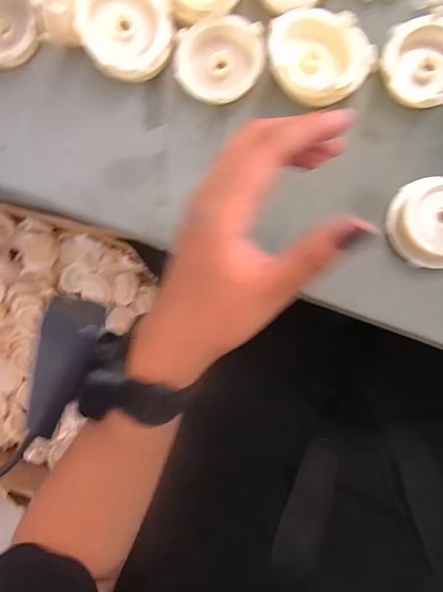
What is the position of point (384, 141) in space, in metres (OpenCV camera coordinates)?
(0.111, -0.105, 0.268)

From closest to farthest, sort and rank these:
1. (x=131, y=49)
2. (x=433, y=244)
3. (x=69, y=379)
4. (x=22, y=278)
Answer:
(x=69, y=379), (x=433, y=244), (x=131, y=49), (x=22, y=278)

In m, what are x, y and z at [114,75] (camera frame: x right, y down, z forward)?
(-0.074, -0.152, 0.277)

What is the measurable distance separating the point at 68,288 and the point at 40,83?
507mm

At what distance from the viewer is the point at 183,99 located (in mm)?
288

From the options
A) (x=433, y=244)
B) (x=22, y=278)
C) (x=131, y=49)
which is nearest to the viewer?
(x=433, y=244)

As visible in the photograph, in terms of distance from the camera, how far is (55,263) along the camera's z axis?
0.76 m

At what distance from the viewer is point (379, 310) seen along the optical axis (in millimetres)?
260

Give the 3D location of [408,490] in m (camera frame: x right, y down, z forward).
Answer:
(0.156, 0.162, 0.325)

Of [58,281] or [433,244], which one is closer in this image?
[433,244]

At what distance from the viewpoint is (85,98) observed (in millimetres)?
293

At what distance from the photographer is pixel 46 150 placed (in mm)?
296

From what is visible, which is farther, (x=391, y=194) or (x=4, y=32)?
(x=4, y=32)

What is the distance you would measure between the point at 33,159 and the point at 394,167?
0.851 feet

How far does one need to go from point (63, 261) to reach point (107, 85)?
525 mm

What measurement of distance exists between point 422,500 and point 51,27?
445mm

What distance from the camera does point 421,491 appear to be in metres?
0.33

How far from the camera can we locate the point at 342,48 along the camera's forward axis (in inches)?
9.89

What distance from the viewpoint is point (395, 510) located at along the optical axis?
310 mm

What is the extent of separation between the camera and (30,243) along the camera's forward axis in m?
0.75

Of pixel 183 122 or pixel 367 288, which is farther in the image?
pixel 183 122

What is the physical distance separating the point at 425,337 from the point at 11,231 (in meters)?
0.74

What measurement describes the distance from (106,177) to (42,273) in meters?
0.54
